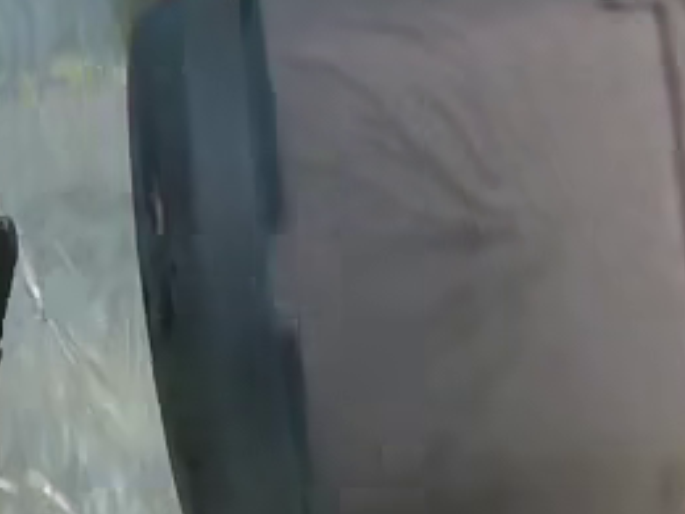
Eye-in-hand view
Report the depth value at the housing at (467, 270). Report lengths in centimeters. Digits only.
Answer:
6.9
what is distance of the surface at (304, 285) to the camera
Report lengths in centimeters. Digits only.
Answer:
6.8
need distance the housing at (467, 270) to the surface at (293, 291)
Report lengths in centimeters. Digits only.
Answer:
1.1
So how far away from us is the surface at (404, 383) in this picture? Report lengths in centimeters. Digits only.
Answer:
6.9
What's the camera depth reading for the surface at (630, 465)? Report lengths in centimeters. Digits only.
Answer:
6.7
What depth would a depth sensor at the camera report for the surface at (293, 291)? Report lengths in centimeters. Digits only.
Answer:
6.9
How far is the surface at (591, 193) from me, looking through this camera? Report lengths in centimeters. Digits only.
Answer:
7.0
